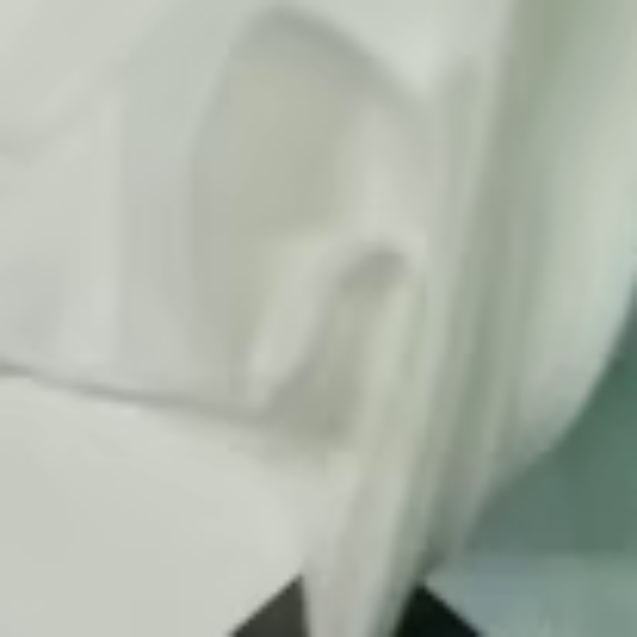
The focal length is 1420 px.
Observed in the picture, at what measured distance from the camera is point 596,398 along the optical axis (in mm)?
219

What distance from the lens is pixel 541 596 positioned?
0.815 feet

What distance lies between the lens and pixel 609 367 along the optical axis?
8.47 inches

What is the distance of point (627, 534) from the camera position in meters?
0.231

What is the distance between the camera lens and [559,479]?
0.233 metres
